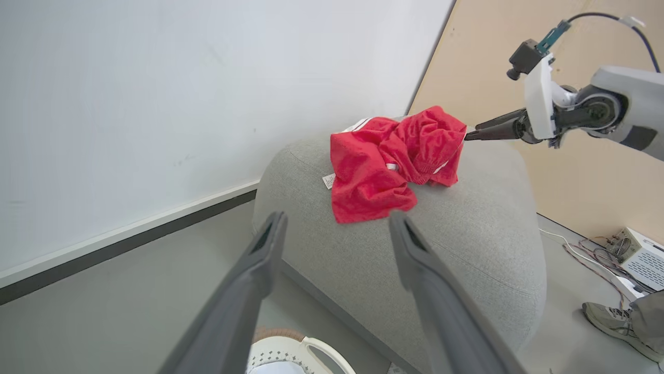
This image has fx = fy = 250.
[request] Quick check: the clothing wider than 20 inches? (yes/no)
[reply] No.
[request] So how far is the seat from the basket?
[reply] Roughly 13.1 inches.
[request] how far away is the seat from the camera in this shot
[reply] Roughly 15.7 inches.
